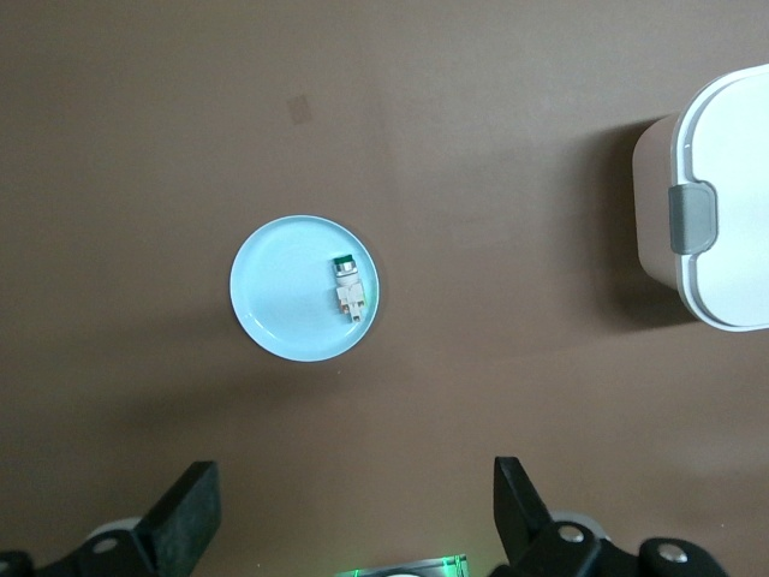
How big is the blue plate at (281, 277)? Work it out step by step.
Physical span ≈ 18.4 cm
Opposite edges: (231, 288), (379, 288)
Span in the image = 379 - 231 = 148 px
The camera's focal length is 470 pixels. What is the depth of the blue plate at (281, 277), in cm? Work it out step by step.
Distance from the camera = focal length · physical span / span in the image = 470 · 18.4 / 148 = 58.4 cm
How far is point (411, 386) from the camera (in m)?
0.618
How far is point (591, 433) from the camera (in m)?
0.630
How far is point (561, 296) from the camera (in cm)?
59.1
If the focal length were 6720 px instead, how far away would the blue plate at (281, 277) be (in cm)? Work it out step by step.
Distance from the camera = focal length · physical span / span in the image = 6720 · 18.4 / 148 = 835.5 cm
